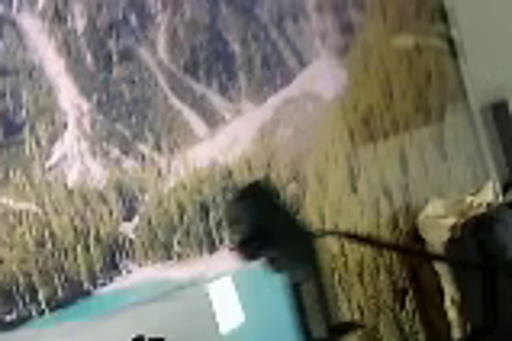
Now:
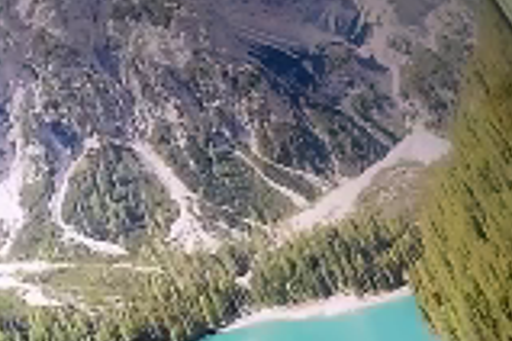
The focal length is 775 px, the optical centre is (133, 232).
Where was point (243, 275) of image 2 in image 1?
[129, 220]
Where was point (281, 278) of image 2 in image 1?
[169, 227]
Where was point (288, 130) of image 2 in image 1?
[200, 30]
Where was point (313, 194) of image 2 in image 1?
[216, 121]
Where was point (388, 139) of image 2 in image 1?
[295, 62]
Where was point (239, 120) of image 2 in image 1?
[150, 6]
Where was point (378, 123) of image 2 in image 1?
[290, 39]
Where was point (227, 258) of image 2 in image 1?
[113, 197]
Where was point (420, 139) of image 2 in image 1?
[324, 68]
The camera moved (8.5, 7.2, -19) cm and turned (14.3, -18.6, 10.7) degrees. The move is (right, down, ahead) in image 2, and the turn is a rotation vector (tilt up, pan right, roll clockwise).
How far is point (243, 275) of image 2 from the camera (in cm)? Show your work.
Same point in image 1: (129, 220)
Lens distortion: small
Without the rotation = (129, 220) rotated by (-14.3, 18.6, -10.7) degrees = (410, 398)
Parallax in x = 410 - 243 = 167 px
Pixels from centre = 410 - 133 = 277 px
Depth = (focal length * move right - pixels from centre * move ahead) / parallax = (775 * 8.5 - 277 * (-19)) / 167 = (6587.5 - (-5263)) / 167 = 11850.5 / 167 = 71.0 cm
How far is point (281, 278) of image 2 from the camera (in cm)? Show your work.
Same point in image 1: (169, 227)
Lens distortion: small
Without the rotation = (169, 227) rotated by (-14.3, 18.6, -10.7) degrees = (457, 399)
Parallax in x = 457 - 281 = 176 px
Pixels from centre = 457 - 133 = 324 px
Depth = (focal length * move right - pixels from centre * move ahead) / parallax = (775 * 8.5 - 324 * (-19)) / 176 = (6587.5 - (-6156)) / 176 = 12743.5 / 176 = 72.4 cm
